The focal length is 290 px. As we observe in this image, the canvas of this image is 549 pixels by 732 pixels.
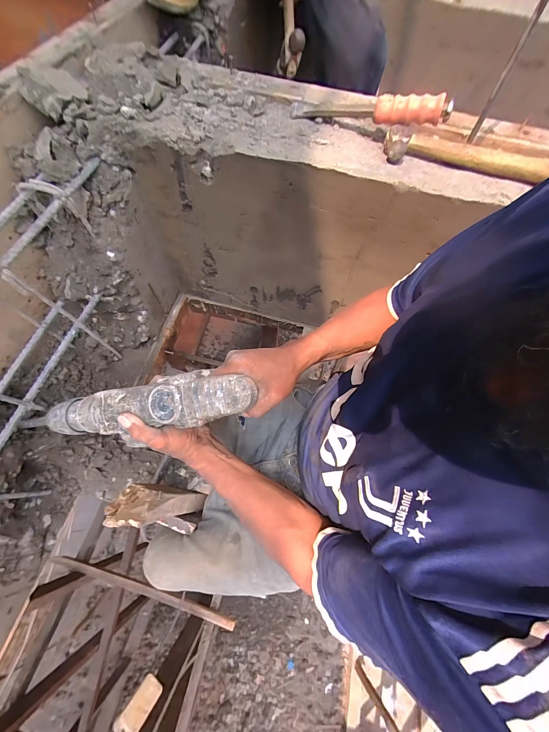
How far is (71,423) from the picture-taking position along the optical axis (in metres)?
0.42

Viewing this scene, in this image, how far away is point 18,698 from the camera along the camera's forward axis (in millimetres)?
1277

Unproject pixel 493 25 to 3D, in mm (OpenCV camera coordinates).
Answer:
(536, -835, 703)

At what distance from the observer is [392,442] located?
25.1 cm

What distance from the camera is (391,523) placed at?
0.22m

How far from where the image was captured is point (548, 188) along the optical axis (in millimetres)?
214

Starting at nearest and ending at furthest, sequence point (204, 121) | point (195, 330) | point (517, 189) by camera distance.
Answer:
1. point (517, 189)
2. point (204, 121)
3. point (195, 330)

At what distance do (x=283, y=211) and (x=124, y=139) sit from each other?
270 mm

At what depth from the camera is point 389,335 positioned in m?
0.31

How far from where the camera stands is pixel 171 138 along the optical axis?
1.432 feet

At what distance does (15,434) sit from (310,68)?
0.97 metres

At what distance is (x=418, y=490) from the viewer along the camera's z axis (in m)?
0.21

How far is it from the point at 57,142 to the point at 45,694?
228.9 centimetres

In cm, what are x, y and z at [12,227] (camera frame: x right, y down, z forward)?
(-43.6, -23.1, 47.8)

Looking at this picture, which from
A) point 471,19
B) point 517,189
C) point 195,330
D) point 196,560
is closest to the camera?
point 517,189

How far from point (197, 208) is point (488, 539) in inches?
23.29

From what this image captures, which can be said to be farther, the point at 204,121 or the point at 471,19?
the point at 471,19

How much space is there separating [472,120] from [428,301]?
393mm

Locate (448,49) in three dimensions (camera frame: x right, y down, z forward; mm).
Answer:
(451, -822, 746)

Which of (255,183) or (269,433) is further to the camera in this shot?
(269,433)

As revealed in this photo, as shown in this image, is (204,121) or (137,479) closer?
(204,121)

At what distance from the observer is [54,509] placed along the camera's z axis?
1.779 feet

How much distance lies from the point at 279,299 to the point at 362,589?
1.884 ft
